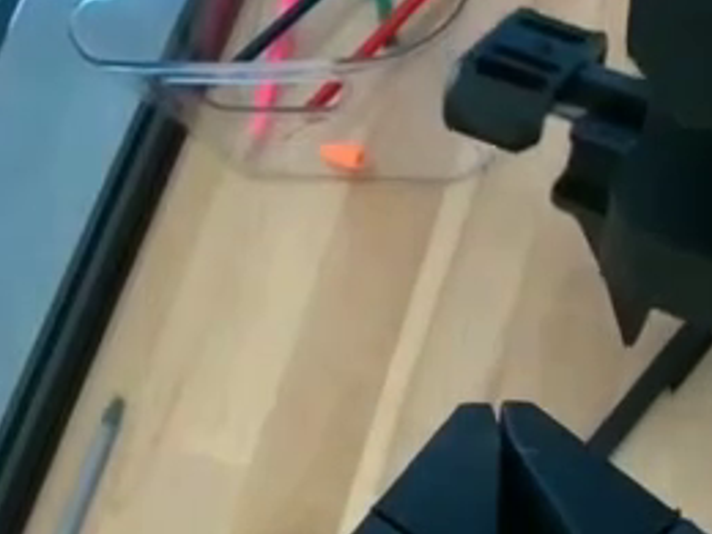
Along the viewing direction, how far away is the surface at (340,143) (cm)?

42.8

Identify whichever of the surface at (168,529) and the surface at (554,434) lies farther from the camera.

surface at (168,529)

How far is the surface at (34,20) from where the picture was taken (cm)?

193.6

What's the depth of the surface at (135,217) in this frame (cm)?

44.6

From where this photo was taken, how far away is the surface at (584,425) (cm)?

33.5

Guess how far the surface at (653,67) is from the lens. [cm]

14.5

